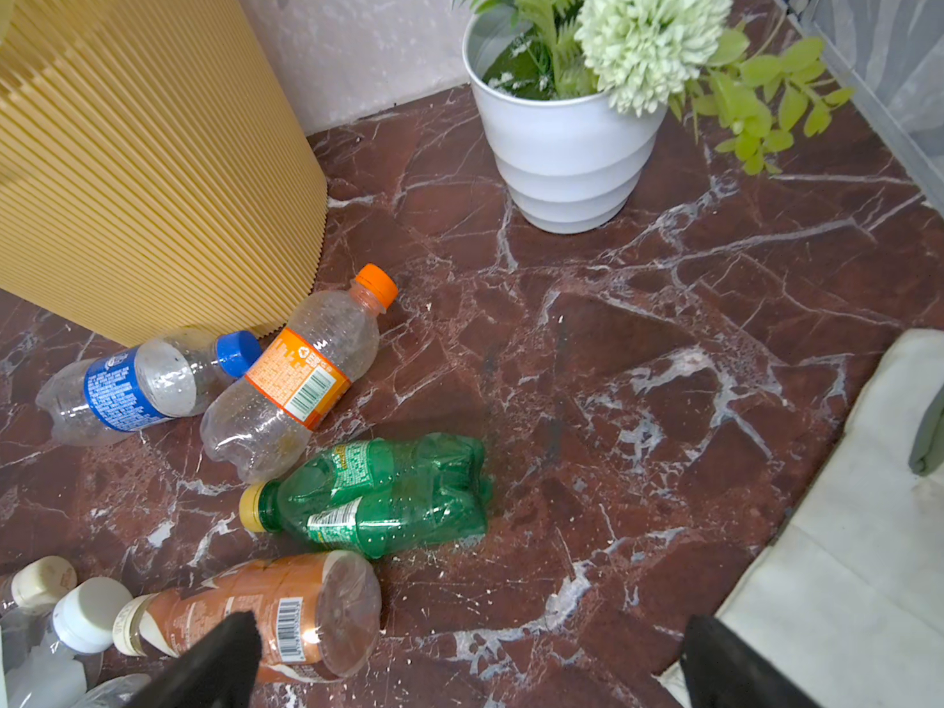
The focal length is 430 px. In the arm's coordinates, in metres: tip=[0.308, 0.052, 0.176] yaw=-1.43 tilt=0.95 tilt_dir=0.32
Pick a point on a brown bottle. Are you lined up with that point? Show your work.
Brown bottle: at (311, 598)
Where the gripper would land if lowered vertically: (532, 622)
Offset right in the image ≈ -0.097 m
Offset up in the image ≈ 0.011 m
Image right, in the arm's axes = (cos(yaw), sin(yaw)) = (cos(-1.43), sin(-1.43)) = (0.140, -0.990)
Image up, in the arm's axes = (-sin(yaw), cos(yaw)) = (0.990, 0.140)
Move = offset right · image right + offset up · image up = -0.097 · (0.140, -0.990) + 0.011 · (0.990, 0.140) = (-0.003, 0.098) m
Target = tip + move = (0.308, 0.052) + (-0.003, 0.098) = (0.305, 0.150) m
Length of the move = √((-0.003)² + 0.098²) = 0.098 m
Lined up (within 0.02 m)? 0.098 ≥ 0.02, so no
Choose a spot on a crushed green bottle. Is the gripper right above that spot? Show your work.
Crushed green bottle: at (380, 497)
Where the gripper would land if lowered vertically: (532, 622)
Offset right in the image ≈ -0.075 m
Offset up in the image ≈ 0.058 m
Image right, in the arm's axes = (cos(yaw), sin(yaw)) = (cos(-1.43), sin(-1.43)) = (0.140, -0.990)
Image up, in the arm's axes = (-sin(yaw), cos(yaw)) = (0.990, 0.140)
Move = offset right · image right + offset up · image up = -0.075 · (0.140, -0.990) + 0.058 · (0.990, 0.140) = (0.047, 0.082) m
Target = tip + move = (0.308, 0.052) + (0.047, 0.082) = (0.355, 0.134) m
Length of the move = √(0.047² + 0.082²) = 0.095 m
Lined up (within 0.02 m)? 0.095 ≥ 0.02, so no
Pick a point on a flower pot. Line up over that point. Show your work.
Flower pot: at (572, 150)
Where the gripper would land if lowered vertically: (532, 622)
Offset right in the image ≈ 0.050 m
Offset up in the image ≈ 0.228 m
Image right, in the arm's axes = (cos(yaw), sin(yaw)) = (cos(-1.43), sin(-1.43)) = (0.140, -0.990)
Image up, in the arm's axes = (-sin(yaw), cos(yaw)) = (0.990, 0.140)
Move = offset right · image right + offset up · image up = 0.050 · (0.140, -0.990) + 0.228 · (0.990, 0.140) = (0.233, -0.018) m
Target = tip + move = (0.308, 0.052) + (0.233, -0.018) = (0.541, 0.034) m
Length of the move = √(0.233² + (-0.018)²) = 0.234 m
Lined up before the move (within 0.02 m)? 0.234 ≥ 0.02, so no
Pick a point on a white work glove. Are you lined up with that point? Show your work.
White work glove: at (917, 598)
Where the gripper would land if lowered vertically: (532, 622)
Offset right in the image ≈ 0.180 m
Offset up in the image ≈ 0.008 m
Image right, in the arm's axes = (cos(yaw), sin(yaw)) = (cos(-1.43), sin(-1.43)) = (0.140, -0.990)
Image up, in the arm's axes = (-sin(yaw), cos(yaw)) = (0.990, 0.140)
Move = offset right · image right + offset up · image up = 0.180 · (0.140, -0.990) + 0.008 · (0.990, 0.140) = (0.033, -0.177) m
Target = tip + move = (0.308, 0.052) + (0.033, -0.177) = (0.341, -0.125) m
Length of the move = √(0.033² + (-0.177)²) = 0.180 m
Lined up (within 0.02 m)? 0.180 ≥ 0.02, so no
